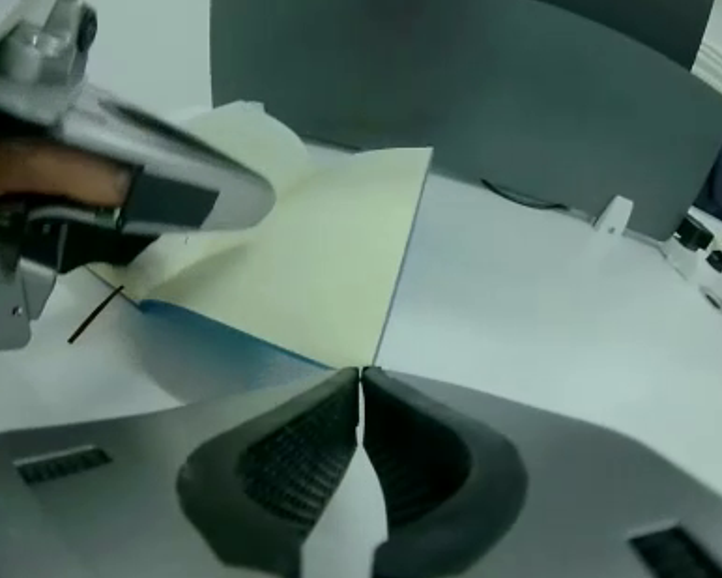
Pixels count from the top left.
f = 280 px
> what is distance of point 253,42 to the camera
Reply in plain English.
Estimated at 0.308 m.
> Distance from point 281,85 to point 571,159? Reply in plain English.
Straight line: 0.433 m.
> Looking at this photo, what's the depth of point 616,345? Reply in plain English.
I'd estimate 0.186 m.
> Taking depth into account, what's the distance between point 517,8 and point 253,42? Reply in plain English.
The distance is about 0.371 m.
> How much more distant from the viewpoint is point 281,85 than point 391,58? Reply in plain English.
0.064 m, approximately.
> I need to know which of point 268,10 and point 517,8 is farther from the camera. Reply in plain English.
That's point 268,10.
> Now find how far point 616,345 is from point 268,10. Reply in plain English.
Just about 0.565 m.
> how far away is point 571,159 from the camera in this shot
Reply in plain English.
0.295 m.
